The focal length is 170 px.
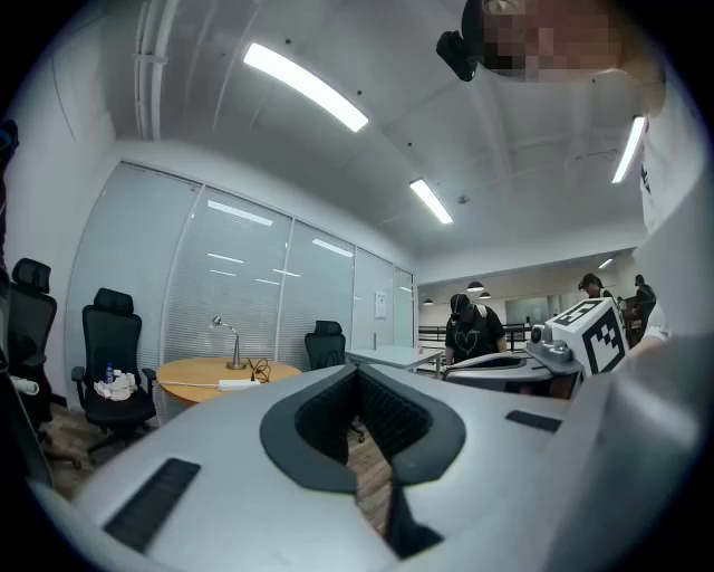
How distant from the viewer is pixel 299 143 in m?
2.108

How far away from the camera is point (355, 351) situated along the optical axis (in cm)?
218.7

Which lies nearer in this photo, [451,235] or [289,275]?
[289,275]

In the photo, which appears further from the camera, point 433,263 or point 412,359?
point 433,263

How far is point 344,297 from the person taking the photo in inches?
94.28

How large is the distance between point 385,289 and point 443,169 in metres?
2.407

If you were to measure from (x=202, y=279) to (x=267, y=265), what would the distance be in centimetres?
67.0

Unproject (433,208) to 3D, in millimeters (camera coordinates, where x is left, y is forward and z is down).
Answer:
(-1225, 2381, -1185)

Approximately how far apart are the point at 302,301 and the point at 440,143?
302.6 cm

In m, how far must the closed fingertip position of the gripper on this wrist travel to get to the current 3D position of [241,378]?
1.172

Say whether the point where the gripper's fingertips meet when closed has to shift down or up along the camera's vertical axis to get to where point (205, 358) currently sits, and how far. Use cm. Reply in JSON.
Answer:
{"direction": "down", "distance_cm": 59.1}

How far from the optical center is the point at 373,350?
2362 mm

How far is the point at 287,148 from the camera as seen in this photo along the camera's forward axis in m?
2.054

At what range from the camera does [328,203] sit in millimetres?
2481

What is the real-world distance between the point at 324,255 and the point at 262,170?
140.9 centimetres

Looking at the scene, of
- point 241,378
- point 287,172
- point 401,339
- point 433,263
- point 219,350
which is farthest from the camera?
point 433,263

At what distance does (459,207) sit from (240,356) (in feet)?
13.955

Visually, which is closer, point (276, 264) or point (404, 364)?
point (404, 364)

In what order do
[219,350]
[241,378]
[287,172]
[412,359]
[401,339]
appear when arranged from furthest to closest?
[401,339], [287,172], [412,359], [219,350], [241,378]

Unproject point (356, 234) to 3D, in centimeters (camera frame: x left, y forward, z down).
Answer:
(-1.4, 283.0, -85.5)

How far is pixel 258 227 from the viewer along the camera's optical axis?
5.510 ft

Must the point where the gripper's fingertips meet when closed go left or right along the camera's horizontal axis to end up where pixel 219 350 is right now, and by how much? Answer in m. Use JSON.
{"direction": "left", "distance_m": 1.262}

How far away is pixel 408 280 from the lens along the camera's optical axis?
3952 millimetres

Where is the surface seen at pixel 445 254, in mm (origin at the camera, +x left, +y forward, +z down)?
(-2191, 3773, -715)

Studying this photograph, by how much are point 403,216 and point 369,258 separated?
4.298 feet

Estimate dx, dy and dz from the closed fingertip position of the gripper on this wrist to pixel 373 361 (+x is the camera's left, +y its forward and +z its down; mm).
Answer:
(-192, 1695, 834)

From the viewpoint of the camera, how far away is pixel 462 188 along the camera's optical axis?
257.8 cm
